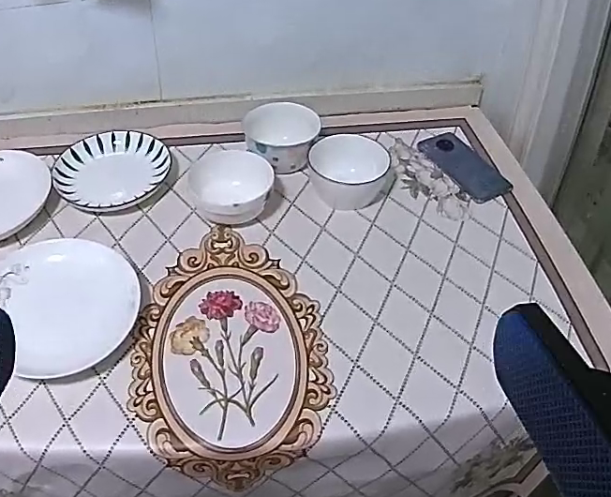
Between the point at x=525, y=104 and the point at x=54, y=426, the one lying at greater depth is the point at x=525, y=104.
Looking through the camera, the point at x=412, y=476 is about 0.641 meters away.
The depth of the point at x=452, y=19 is 0.861 meters.
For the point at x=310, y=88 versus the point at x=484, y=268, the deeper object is the point at x=310, y=88.
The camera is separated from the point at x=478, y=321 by 0.658 meters.
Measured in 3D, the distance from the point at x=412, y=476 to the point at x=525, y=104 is 0.600 meters.
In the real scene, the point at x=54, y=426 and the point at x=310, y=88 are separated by 0.643 meters, point to point.
